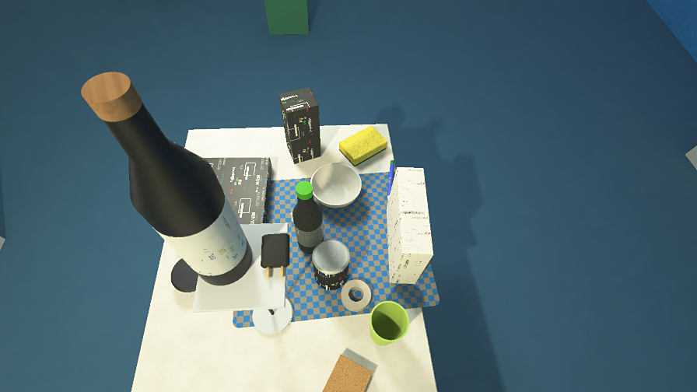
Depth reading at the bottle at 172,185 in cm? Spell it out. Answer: Twenty-nine centimetres
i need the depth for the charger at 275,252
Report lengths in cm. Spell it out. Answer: Forty-eight centimetres
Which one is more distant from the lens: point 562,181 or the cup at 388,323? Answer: Point 562,181
